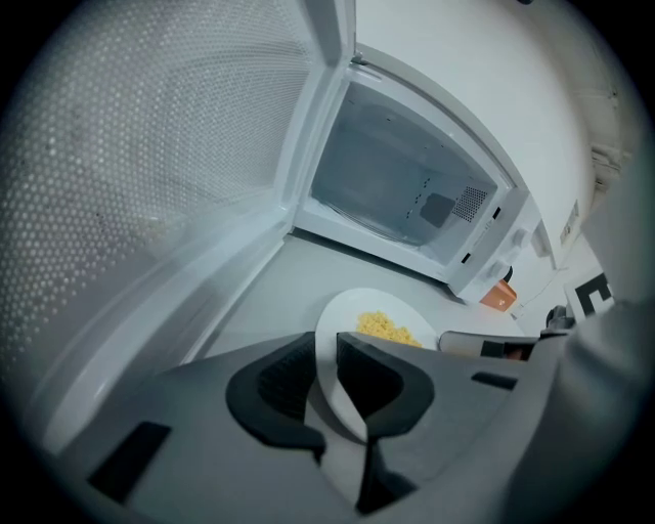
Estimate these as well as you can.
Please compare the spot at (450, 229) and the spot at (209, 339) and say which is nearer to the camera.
the spot at (209, 339)

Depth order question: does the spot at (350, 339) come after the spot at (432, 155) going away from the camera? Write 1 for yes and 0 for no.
0

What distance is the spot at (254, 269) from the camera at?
0.134 m

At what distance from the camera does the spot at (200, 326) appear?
0.072 m

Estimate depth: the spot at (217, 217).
0.074 m

